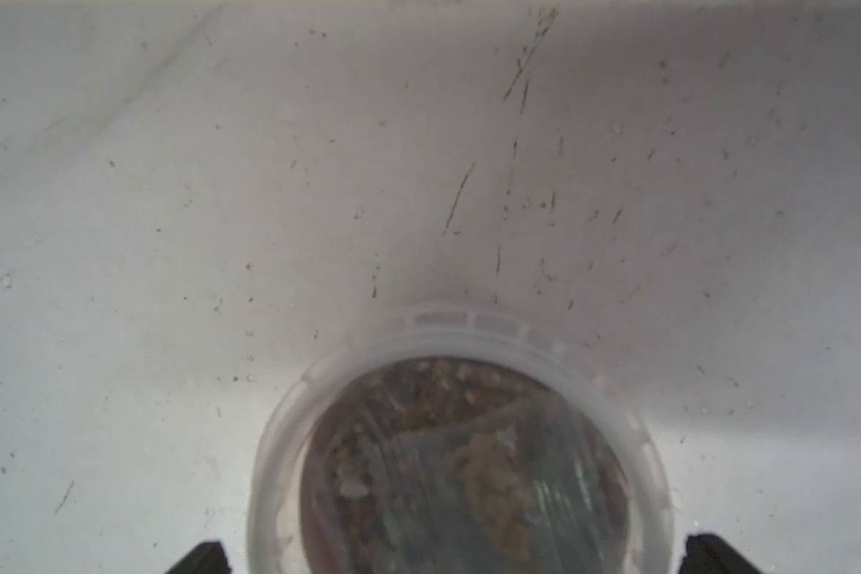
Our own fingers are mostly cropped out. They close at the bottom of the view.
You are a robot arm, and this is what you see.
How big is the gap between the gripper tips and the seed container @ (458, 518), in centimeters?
Approximately 1.9 cm.

